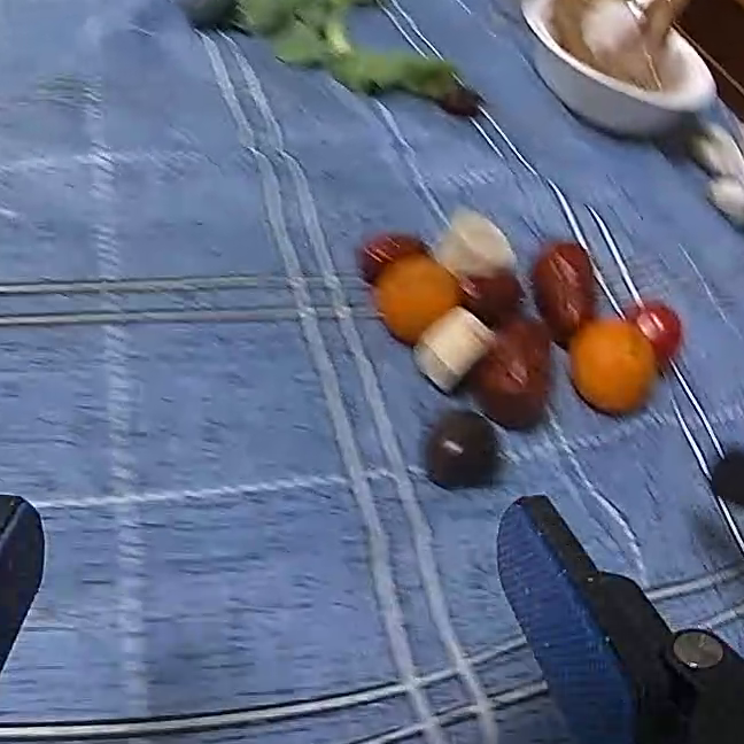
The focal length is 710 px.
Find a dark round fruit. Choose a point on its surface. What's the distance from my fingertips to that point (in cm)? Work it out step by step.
Where the fingertips would meet: pixel (271, 497), depth ≈ 13.1 cm
Dark round fruit: pixel (463, 444), depth ≈ 21.0 cm
Forward = object depth - fingertip depth = 21.0 - 13.1 = 7.9 cm
Right of the fingertips ≈ 5.9 cm
Down from the fingertips ≈ 0.6 cm
Straight-line distance = √(forward² + right² + down²) = √(7.9² + 5.9² + 0.6²) = 9.9 cm
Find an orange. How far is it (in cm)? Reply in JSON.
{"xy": [610, 356], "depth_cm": 23.9}
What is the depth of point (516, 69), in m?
0.47
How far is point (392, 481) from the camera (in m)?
0.21
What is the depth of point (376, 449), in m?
0.22
